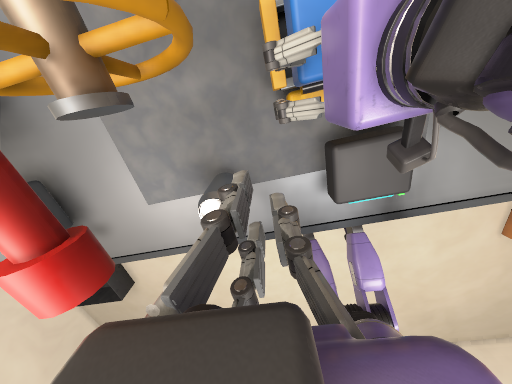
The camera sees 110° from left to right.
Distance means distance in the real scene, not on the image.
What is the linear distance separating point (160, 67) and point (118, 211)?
37.1cm

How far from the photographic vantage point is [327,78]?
0.472ft

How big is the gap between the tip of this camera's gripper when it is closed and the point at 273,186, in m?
0.250

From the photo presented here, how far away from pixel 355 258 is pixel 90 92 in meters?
0.862

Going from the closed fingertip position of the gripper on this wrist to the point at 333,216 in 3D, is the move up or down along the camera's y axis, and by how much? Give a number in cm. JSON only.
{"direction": "down", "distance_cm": 3.8}

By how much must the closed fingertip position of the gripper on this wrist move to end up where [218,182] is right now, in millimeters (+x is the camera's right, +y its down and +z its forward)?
(-75, -37, 173)

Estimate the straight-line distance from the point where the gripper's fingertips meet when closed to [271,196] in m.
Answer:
0.018

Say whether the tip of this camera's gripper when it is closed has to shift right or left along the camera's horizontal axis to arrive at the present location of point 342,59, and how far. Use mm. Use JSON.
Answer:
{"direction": "right", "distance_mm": 49}

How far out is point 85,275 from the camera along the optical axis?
0.112 metres

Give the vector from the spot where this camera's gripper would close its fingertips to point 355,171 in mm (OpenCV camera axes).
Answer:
(170, -57, 169)

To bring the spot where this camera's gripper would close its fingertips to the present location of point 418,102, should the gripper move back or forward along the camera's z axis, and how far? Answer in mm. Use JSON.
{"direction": "back", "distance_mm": 54}

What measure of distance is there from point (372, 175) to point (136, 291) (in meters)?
2.283

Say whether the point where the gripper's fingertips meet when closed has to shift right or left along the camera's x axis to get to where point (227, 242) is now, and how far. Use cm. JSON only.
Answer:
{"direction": "left", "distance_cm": 2.2}

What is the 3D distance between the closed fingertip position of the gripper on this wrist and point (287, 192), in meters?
0.260

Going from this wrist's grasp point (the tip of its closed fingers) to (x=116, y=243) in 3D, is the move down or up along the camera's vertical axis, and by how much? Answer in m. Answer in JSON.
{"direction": "down", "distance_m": 0.118}

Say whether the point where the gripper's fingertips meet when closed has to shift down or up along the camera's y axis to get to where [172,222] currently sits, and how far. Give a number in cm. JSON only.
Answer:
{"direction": "down", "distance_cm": 5.6}

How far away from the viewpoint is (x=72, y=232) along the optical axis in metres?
0.122

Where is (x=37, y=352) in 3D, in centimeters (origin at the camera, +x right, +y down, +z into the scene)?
(-190.0, 139.5, 156.9)

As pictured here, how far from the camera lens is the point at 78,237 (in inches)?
4.42

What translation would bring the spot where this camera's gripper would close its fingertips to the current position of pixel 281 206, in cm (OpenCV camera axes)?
(1.2, -0.9, -1.2)
